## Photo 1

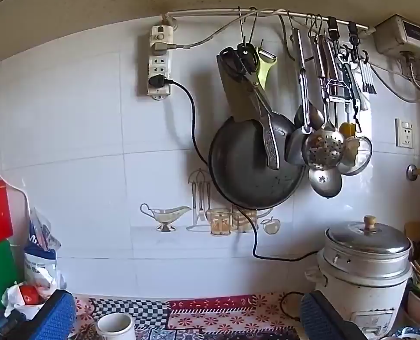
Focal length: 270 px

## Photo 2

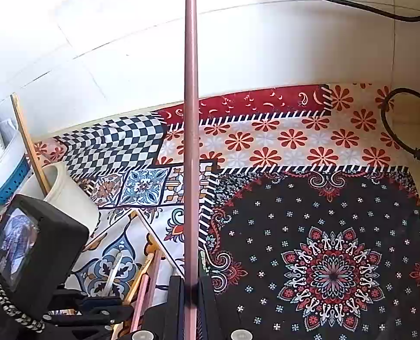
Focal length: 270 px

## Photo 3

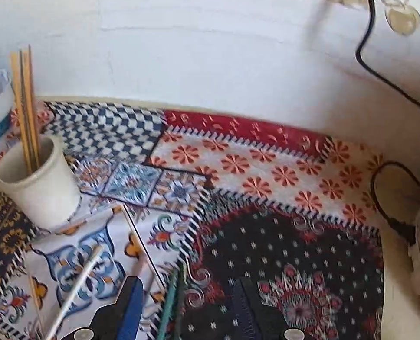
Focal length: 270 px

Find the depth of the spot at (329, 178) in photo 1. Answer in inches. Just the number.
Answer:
24.6
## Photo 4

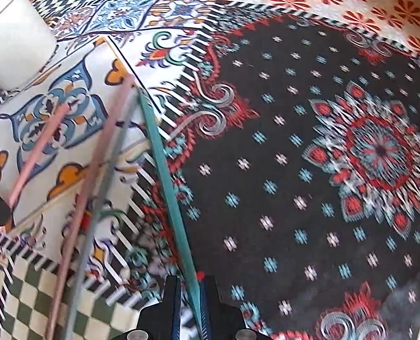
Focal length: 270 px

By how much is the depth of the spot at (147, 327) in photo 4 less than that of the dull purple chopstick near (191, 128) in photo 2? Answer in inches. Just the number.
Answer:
1.0
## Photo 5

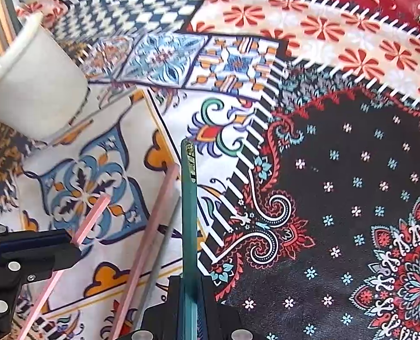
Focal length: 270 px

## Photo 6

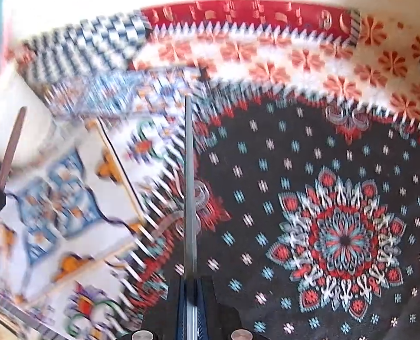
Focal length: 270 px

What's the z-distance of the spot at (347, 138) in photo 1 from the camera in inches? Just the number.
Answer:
23.3
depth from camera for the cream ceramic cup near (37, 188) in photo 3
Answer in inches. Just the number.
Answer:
9.7
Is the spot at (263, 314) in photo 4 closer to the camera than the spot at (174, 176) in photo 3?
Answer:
yes
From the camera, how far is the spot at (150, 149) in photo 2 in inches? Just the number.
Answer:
16.3
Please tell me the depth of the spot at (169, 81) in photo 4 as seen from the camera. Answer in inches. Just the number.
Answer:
7.4
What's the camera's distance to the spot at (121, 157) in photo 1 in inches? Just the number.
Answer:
26.9
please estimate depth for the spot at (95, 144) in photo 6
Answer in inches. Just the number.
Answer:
9.9
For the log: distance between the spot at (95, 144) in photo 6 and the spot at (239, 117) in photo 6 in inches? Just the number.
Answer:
5.6
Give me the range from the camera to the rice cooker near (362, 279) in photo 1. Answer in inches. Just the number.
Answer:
18.1
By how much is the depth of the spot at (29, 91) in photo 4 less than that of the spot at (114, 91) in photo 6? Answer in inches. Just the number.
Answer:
3.0
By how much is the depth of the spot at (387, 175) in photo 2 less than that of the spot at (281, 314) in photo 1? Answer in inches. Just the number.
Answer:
15.9
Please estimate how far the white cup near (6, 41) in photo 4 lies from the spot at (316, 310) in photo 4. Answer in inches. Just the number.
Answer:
12.3
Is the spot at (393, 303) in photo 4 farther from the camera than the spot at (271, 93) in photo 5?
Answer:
no
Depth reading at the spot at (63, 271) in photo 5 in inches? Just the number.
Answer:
6.3
